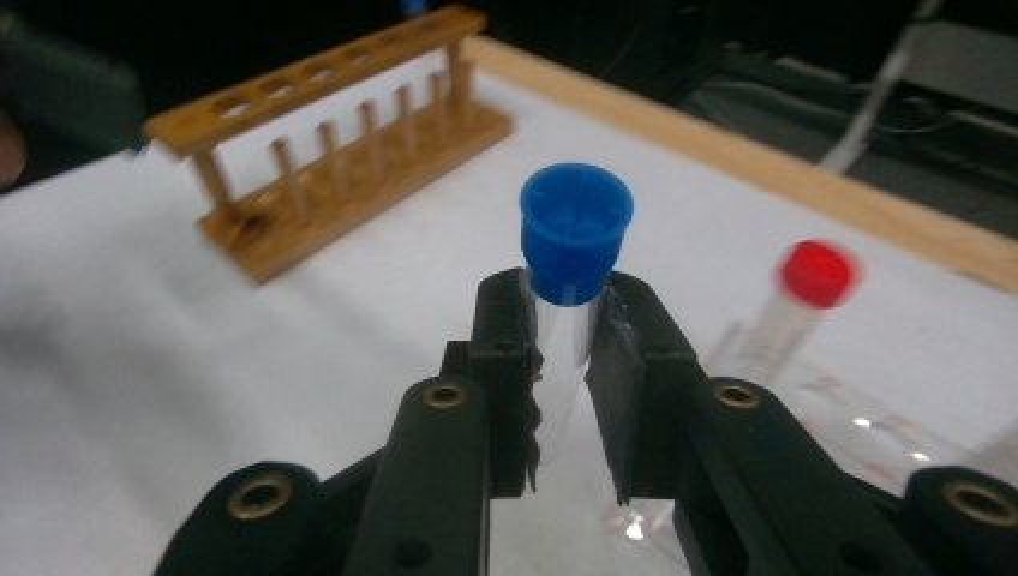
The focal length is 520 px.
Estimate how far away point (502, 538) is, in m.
0.221
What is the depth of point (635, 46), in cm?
145.1
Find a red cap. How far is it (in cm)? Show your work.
Pixel: (817, 270)
Opposite edges: (805, 302), (832, 246)
Size in the image = sqrt((832 - 805)^2 + (302 - 246)^2) = 62 px
True size ≈ 2.0 cm
Distance from the camera = focal length * true size / size in the image = 520 * 2.0 / 62 = 16.8 cm
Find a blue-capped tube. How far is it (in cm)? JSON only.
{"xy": [575, 198], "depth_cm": 6.3}
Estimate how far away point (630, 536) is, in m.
0.222
